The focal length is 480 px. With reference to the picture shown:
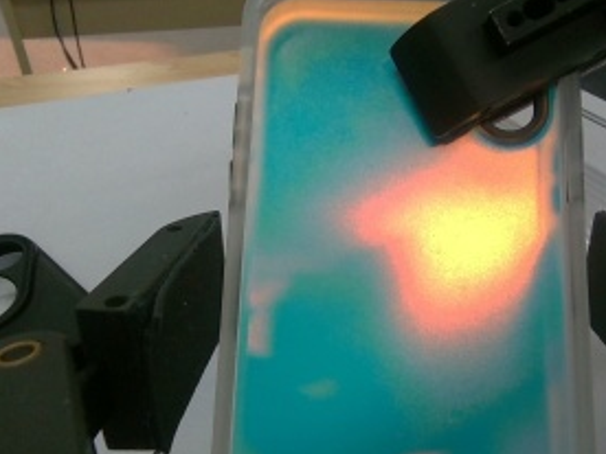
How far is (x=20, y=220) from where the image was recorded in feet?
0.841

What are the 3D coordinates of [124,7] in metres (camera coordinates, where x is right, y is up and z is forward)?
(-0.520, 0.644, 1.469)

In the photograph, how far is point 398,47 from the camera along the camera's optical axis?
0.098 meters

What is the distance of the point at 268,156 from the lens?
0.302 ft

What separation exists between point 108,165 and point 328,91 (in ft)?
0.784

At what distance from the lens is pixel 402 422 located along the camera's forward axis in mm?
81

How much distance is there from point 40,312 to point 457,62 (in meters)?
0.184

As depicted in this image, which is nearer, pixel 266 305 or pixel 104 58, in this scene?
pixel 266 305

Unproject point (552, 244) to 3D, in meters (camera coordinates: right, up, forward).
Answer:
(0.046, -0.003, 0.083)

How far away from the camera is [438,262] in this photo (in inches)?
3.35

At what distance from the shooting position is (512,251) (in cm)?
8.3

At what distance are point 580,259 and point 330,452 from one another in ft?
0.185

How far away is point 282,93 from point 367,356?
0.172 feet

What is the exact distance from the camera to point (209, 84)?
0.397m

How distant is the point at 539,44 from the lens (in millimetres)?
90

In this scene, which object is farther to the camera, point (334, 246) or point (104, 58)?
point (104, 58)

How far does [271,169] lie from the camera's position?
91 millimetres

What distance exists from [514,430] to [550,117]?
57 mm

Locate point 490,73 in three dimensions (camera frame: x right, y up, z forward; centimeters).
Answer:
(3.7, 3.0, 9.0)

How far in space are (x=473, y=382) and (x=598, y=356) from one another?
0.166 m

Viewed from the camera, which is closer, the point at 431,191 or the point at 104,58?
the point at 431,191
